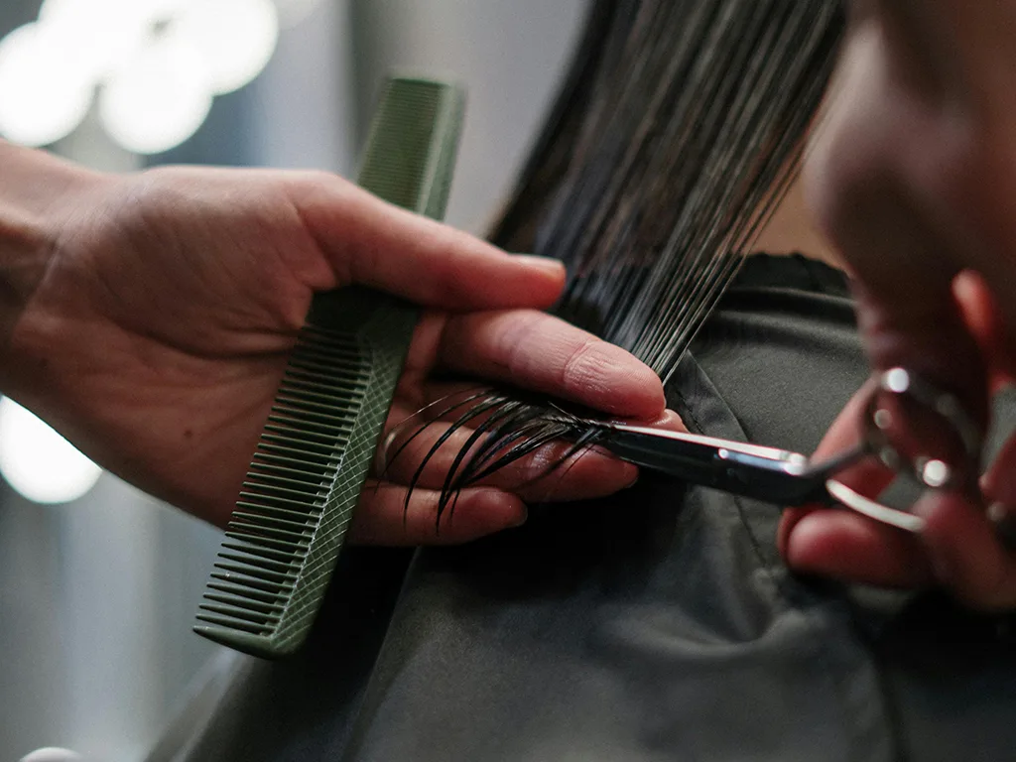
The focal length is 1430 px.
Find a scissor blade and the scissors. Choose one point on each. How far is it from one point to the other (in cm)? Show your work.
Scissor blade: at (719, 464), depth ~ 37.8 cm
Scissors: at (820, 477), depth ~ 36.3 cm
Difference across the image ~ 2.3 cm
Depth difference = 37.8 - 36.3 = 1.5 cm
Total distance = sqrt(difference across the image**2 + depth difference**2) = sqrt(2.3**2 + 1.5**2) = 2.7 cm
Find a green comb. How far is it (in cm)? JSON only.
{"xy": [328, 404], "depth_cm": 46.3}
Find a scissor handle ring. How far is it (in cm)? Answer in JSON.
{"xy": [935, 405], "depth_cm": 34.7}
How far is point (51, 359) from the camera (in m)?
0.511
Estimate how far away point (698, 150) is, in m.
0.501
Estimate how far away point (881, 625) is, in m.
0.363
